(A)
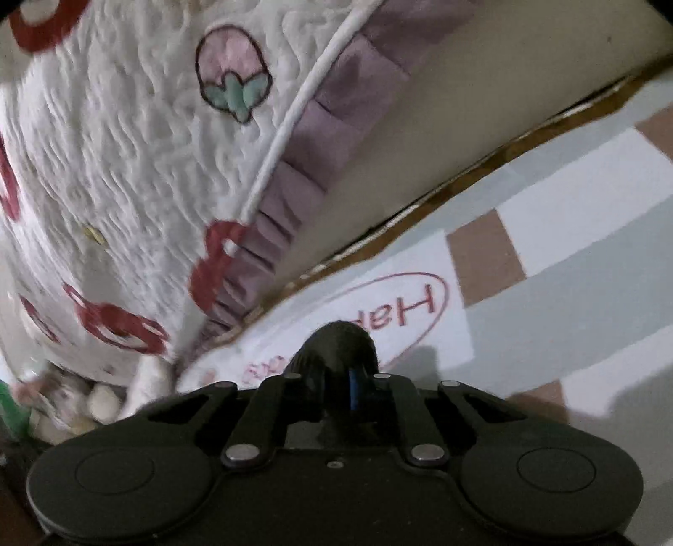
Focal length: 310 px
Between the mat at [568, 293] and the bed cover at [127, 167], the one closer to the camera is the mat.
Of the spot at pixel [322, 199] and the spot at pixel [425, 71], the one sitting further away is the spot at pixel [322, 199].
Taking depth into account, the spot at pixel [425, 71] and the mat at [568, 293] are 156 mm apart.
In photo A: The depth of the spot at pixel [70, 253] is 329 mm.
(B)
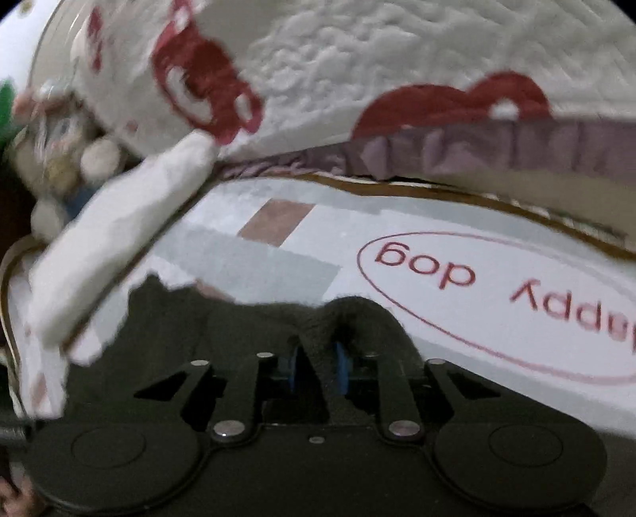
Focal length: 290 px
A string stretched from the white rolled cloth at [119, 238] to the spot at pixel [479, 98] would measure 432 mm.
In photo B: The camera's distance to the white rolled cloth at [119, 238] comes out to 337 mm.
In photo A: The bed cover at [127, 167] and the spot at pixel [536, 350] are 348 mm apart.
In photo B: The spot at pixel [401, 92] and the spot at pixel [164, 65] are 361 mm apart.
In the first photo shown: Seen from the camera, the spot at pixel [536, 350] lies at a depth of 135 mm.
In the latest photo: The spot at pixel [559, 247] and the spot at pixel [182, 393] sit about 258 mm from each other.
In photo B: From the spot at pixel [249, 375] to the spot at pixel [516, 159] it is 240 mm.
